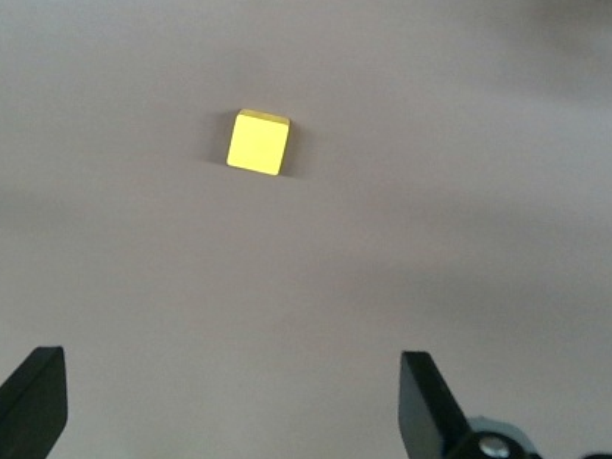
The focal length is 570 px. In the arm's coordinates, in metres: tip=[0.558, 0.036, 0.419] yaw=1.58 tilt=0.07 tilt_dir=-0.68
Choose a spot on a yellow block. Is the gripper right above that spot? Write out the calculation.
Yellow block: pixel (261, 134)
Where the gripper would land: (278, 154)
Gap right in the image ≈ -0.015 m
Gap up in the image ≈ 0.019 m
Image right, in the arm's axes = (cos(yaw), sin(yaw)) = (cos(1.58), sin(1.58)) = (-0.009, 1.000)
Image up, in the arm's axes = (-sin(yaw), cos(yaw)) = (-1.000, -0.009)
Move = gap right × image right + gap up × image up = -0.015 × (-0.009, 1.000) + 0.019 × (-1.000, -0.009) = (-0.019, -0.015) m
New position = tip + move = (0.558, 0.036) + (-0.019, -0.015) = (0.539, 0.021) m
Distance to move = √((-0.019)² + (-0.015)²) = 0.024 m
Lined up (within 0.02 m)? 0.024 ≥ 0.02, so no
